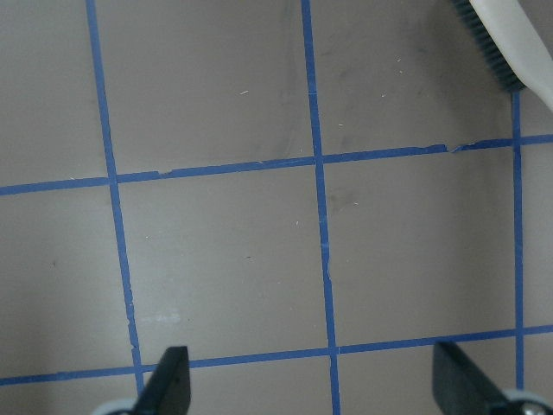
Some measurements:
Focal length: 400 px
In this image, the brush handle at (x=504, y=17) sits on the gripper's right.
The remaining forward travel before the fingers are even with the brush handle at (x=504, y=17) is 27.5 cm.
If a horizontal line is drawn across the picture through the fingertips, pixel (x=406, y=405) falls below it.
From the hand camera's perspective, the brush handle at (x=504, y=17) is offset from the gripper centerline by 22.6 cm up.
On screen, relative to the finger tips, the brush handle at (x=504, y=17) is higher.
